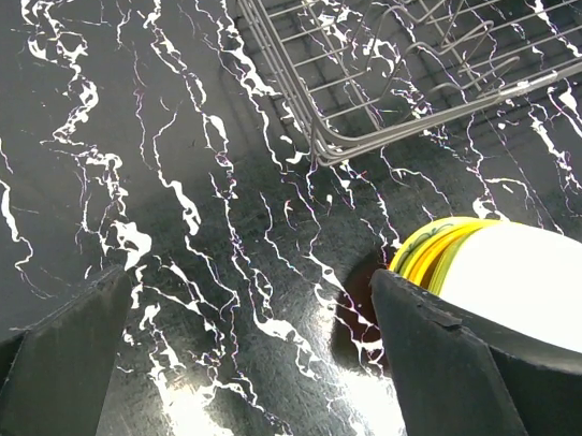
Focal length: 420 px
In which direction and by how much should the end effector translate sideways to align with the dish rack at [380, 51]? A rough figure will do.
right: 12 centimetres
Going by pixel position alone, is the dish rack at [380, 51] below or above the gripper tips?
above
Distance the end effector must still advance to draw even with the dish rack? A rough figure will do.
32 centimetres
